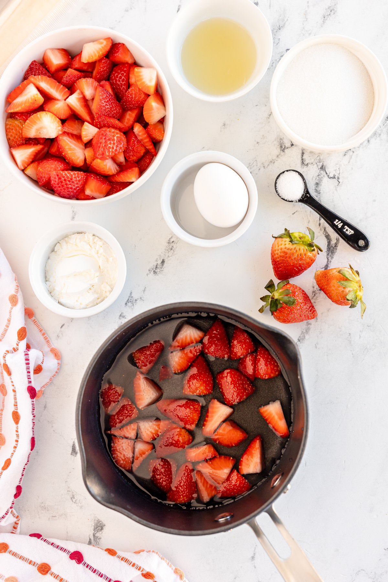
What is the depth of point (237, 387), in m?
0.627
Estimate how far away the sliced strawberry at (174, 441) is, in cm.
63.3
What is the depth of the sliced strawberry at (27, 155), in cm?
61.5
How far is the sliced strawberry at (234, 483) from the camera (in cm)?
62.6
